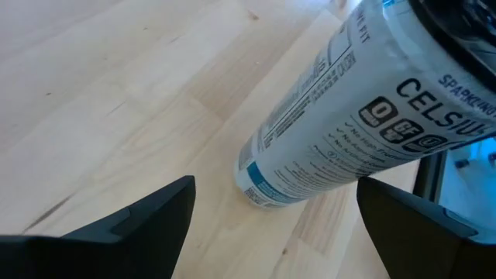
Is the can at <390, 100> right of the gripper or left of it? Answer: right
